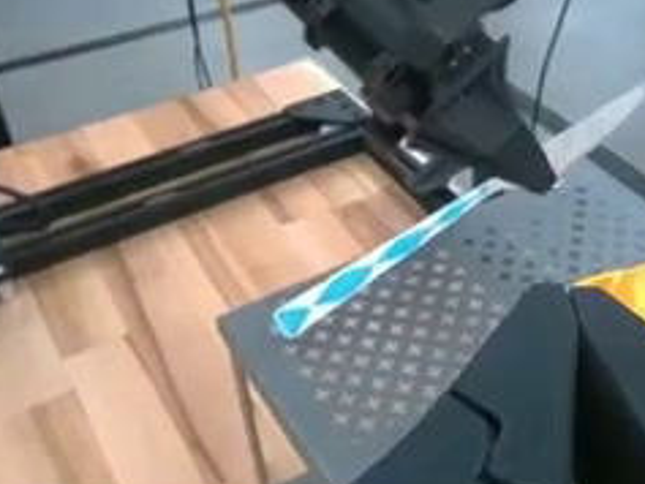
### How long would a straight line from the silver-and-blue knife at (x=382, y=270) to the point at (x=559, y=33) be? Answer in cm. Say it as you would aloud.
Two hundred forty-eight centimetres

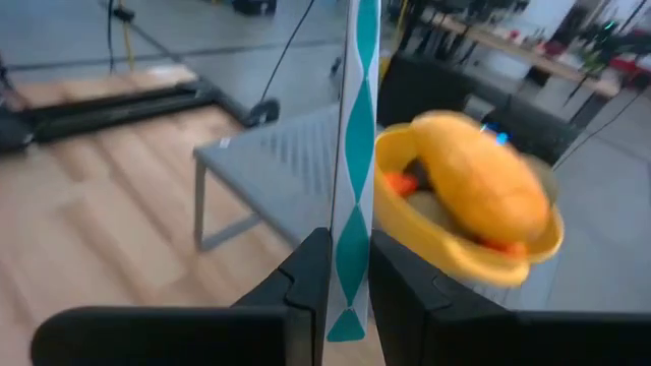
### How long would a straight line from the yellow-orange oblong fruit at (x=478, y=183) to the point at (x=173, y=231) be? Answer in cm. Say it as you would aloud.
Thirty-seven centimetres

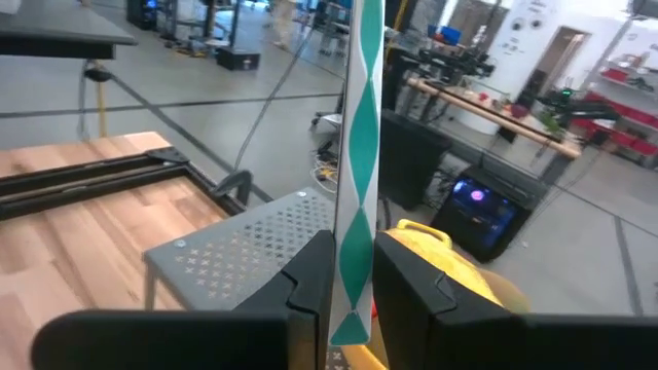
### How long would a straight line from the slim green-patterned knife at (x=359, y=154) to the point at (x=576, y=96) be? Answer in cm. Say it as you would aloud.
Three hundred thirty centimetres

